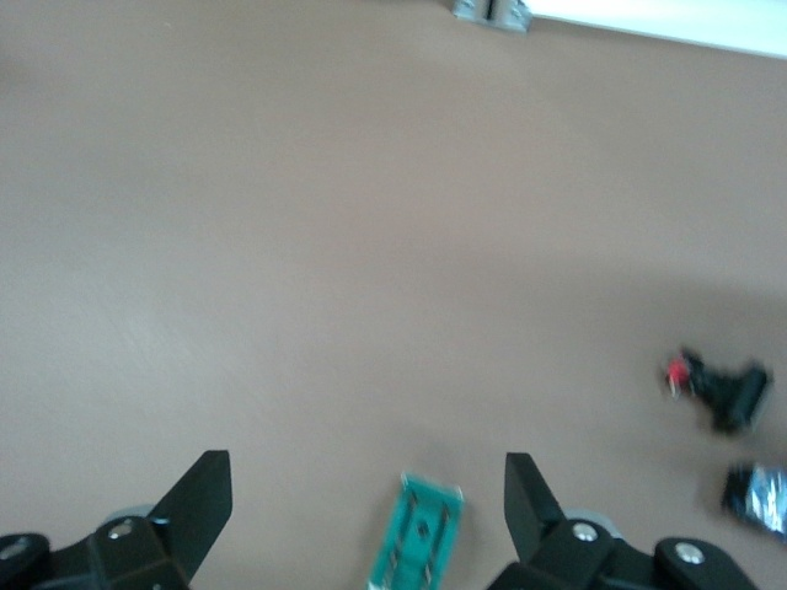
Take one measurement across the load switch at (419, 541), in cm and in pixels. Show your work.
Real size ≈ 4.0 cm
Edge pixels: (386, 530), (450, 551)
Size in pixels = √((450 - 386)² + (551 - 530)²) = 67 px
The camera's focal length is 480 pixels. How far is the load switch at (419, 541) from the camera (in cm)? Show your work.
Distance from the camera = focal length × real size / size in pixels = 480 × 4.0 / 67 = 28.7 cm
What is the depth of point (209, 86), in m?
0.501
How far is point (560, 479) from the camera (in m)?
0.338
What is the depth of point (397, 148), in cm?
46.3
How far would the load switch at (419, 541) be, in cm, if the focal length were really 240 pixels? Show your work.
Distance from the camera = focal length × real size / size in pixels = 240 × 4.0 / 67 = 14.3 cm
